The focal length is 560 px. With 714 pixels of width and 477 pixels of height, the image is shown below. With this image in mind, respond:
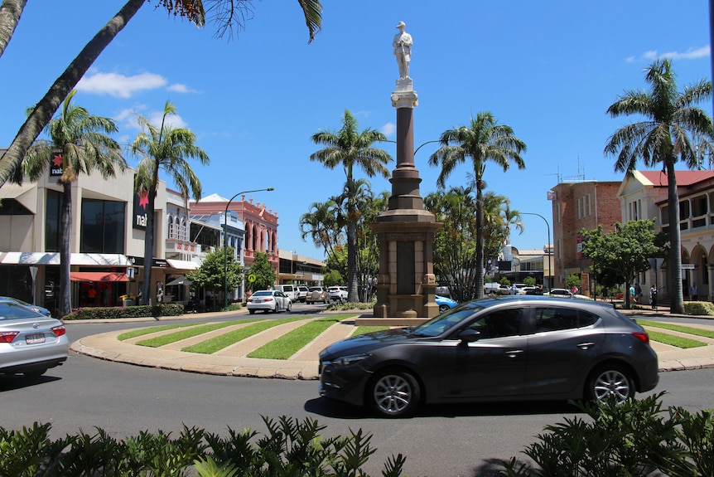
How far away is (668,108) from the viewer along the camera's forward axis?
88.0 ft

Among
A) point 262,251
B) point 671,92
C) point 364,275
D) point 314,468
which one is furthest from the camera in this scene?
point 262,251

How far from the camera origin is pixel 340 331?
15.8 m

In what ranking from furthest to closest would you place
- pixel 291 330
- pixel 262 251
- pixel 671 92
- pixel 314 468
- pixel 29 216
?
1. pixel 262 251
2. pixel 29 216
3. pixel 671 92
4. pixel 291 330
5. pixel 314 468

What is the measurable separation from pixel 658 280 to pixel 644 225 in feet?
43.9

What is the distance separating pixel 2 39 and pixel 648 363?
306 inches

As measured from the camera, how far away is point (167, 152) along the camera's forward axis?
29.1 meters

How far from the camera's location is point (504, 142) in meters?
32.5

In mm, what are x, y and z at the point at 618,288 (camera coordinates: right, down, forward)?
(21063, 4006, 45000)

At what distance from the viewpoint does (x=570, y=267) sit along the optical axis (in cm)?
6306

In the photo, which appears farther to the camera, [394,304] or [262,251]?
[262,251]

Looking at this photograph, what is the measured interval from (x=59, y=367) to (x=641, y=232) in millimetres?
30434

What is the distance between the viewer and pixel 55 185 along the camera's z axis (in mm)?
32406

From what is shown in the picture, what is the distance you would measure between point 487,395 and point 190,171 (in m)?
25.2

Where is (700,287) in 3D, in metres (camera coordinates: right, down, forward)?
(23.75, 3.38, 38.62)

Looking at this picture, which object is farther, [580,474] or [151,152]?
[151,152]

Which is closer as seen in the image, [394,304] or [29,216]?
[394,304]

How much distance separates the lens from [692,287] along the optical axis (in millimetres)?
37219

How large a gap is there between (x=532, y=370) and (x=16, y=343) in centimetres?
783

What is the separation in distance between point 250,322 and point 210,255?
21710 millimetres

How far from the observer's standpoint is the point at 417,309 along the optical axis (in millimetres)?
17500

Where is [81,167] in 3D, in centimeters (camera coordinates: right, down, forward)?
(-1341, -343, 2719)

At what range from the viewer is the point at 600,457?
139 inches
